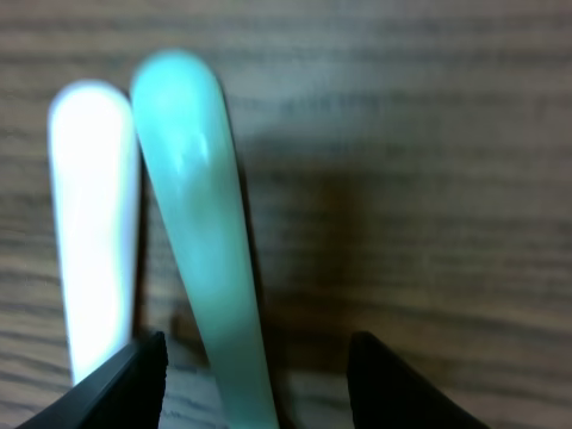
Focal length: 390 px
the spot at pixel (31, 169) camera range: 9.8 cm
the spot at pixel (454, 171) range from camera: 10.0 cm
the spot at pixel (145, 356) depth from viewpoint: 8.0 cm
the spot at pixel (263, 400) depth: 9.8 cm
